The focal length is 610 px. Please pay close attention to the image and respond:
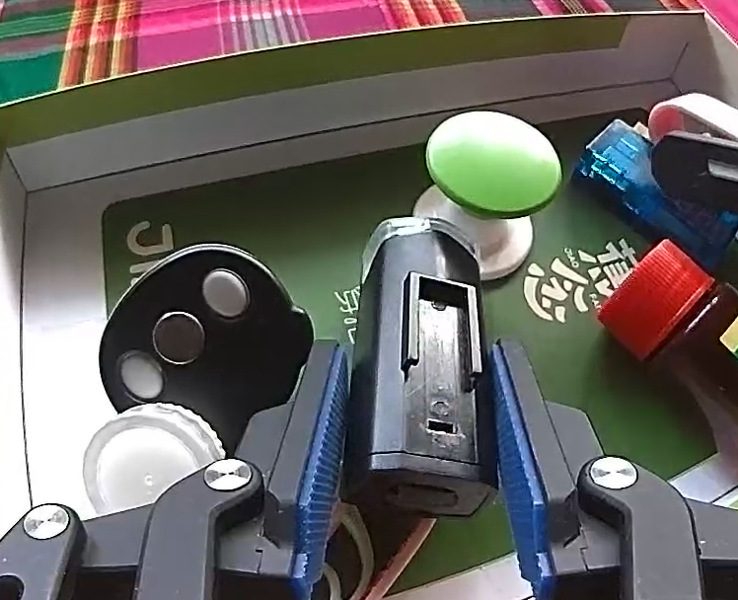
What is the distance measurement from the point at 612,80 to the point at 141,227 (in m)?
0.166

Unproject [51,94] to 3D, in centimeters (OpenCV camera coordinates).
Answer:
(-8.6, -5.1, 14.0)

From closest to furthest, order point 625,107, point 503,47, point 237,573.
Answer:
1. point 237,573
2. point 503,47
3. point 625,107

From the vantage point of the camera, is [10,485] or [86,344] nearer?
[10,485]

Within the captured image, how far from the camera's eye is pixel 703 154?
0.449ft

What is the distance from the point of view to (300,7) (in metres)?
0.218

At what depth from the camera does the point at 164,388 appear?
12.2cm

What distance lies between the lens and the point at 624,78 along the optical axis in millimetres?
196

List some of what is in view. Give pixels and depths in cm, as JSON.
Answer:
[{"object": "box", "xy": [314, 55], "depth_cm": 15.6}, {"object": "black holder", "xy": [423, 370], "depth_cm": 11.3}]

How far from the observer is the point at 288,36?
20.8 centimetres

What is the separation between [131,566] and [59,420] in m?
0.074

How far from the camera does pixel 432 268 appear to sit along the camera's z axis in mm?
125

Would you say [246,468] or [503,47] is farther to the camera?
[503,47]

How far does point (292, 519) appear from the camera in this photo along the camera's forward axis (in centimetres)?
8.0

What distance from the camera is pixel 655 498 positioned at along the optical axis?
0.075 metres

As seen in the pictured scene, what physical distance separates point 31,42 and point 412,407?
206 mm

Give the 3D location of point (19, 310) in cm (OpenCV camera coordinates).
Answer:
(-9.3, 0.6, 14.3)
